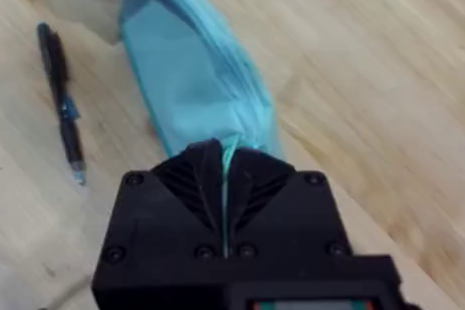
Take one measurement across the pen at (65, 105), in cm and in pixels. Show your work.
Physical size ≈ 14.1 cm
Endpoints: (45, 23), (84, 182)
Size in the image = √((84 - 45)² + (182 - 23)²) = 164 px
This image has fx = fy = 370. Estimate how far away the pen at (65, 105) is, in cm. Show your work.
Depth = focal length × physical size / size in the image = 370 × 14.1 / 164 = 31.8 cm
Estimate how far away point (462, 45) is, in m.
0.360
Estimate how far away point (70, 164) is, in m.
0.286
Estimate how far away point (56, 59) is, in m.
0.309
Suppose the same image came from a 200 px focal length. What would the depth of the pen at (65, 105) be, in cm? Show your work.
Depth = focal length × physical size / size in the image = 200 × 14.1 / 164 = 17.2 cm
